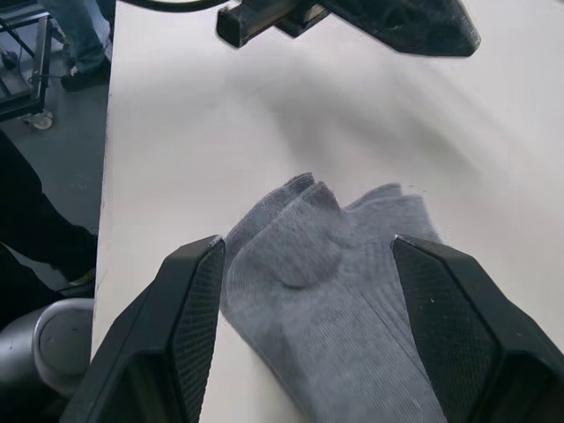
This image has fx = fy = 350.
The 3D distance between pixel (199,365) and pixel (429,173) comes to 18.5 centimetres.
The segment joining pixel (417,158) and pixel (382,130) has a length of 3.3 centimetres.
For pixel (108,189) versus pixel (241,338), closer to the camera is pixel (241,338).
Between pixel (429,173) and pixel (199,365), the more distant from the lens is pixel (429,173).
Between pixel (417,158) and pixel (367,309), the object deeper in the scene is pixel (417,158).
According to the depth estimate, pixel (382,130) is 24.0 centimetres from the camera.
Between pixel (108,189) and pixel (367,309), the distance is 19.3 centimetres.
